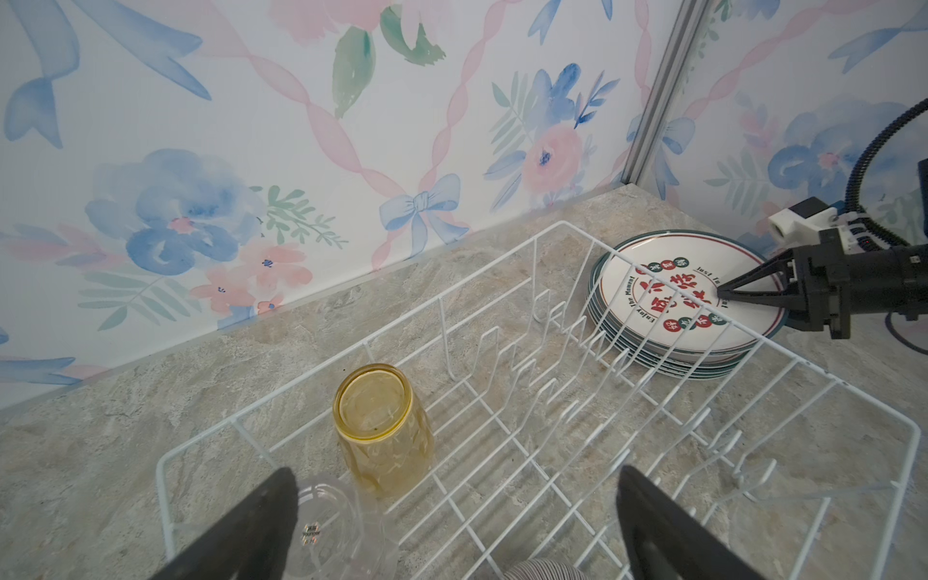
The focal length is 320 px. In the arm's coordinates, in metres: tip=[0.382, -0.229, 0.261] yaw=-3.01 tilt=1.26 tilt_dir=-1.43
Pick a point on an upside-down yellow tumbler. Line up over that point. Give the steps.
Upside-down yellow tumbler: pixel (383, 431)
Going straight down, the gripper lands: below the picture
Error right in the picture ≈ -0.055 m
Error up in the picture ≈ 0.075 m
Picture right, in the arm's axes = (cos(yaw), sin(yaw)) = (cos(-3.01), sin(-3.01)) = (-0.991, -0.131)
Picture up, in the arm's axes = (-sin(yaw), cos(yaw)) = (0.131, -0.991)
Move = error right × picture right + error up × picture up = -0.055 × (-0.991, -0.131) + 0.075 × (0.131, -0.991) = (0.064, -0.067) m
Target = tip + move = (0.382, -0.229) + (0.064, -0.067) = (0.446, -0.296) m
Distance to move = √(0.064² + (-0.067)²) = 0.093 m
Lined up before moving (within 0.02 m)? 0.093 ≥ 0.02, so no
